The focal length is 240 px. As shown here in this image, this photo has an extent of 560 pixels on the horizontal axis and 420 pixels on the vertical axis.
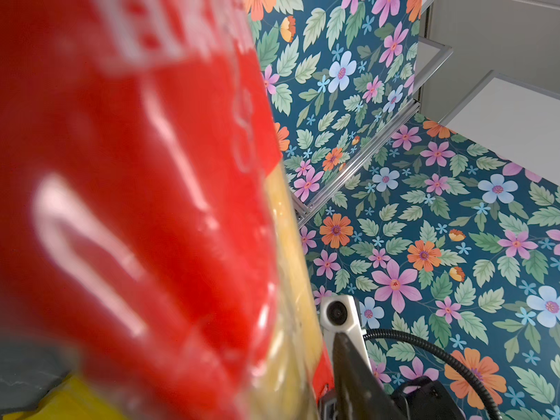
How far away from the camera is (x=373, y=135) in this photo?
83.6 centimetres

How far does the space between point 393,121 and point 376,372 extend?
76.6 cm

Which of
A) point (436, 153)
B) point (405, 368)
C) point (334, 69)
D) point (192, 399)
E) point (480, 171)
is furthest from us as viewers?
point (436, 153)

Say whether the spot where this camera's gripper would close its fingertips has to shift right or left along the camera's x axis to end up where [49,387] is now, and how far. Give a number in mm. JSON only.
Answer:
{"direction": "left", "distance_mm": 311}

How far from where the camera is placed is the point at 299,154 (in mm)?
674

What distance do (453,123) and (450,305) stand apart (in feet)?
1.837

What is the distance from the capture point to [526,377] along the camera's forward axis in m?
0.518

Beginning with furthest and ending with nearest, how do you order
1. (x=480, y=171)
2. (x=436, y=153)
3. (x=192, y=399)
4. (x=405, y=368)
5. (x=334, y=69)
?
1. (x=436, y=153)
2. (x=480, y=171)
3. (x=405, y=368)
4. (x=334, y=69)
5. (x=192, y=399)

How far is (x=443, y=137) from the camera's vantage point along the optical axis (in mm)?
767

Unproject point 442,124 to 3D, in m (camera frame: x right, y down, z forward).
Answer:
(0.561, -0.274, 0.792)

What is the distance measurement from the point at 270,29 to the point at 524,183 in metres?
0.765

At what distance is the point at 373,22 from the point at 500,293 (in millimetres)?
695

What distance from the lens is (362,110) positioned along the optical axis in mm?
705

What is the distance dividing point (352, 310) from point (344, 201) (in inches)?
26.69

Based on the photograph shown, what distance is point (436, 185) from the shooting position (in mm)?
729

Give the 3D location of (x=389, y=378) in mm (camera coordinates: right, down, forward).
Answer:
(305, 437, 636)

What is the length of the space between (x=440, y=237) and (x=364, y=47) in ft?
1.752

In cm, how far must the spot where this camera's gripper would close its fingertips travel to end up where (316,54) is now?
55.1

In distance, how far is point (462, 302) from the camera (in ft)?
2.005

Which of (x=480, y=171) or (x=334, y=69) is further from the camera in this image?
(x=480, y=171)

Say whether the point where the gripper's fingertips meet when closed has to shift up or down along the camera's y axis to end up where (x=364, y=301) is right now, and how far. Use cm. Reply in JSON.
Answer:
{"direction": "down", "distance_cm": 21.5}

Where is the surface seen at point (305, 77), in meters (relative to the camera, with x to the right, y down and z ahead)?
(0.057, -0.276, 0.524)

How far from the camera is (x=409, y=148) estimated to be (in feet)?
2.648

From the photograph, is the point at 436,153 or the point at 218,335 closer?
the point at 218,335

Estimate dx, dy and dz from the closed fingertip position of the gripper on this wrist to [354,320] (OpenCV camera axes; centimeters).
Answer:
(6.2, 3.7, 10.5)

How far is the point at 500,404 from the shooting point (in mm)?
524
